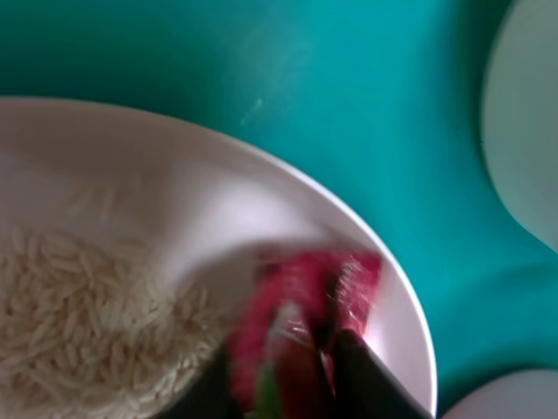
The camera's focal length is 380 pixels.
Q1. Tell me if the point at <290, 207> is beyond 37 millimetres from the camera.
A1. yes

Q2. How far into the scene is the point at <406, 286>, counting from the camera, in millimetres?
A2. about 90 millimetres

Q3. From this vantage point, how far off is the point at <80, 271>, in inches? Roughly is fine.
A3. about 3 inches

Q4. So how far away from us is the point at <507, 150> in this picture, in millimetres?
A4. about 94 millimetres

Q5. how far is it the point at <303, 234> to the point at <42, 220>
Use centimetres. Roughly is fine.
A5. about 6 centimetres

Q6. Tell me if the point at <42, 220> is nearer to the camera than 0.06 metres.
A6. no

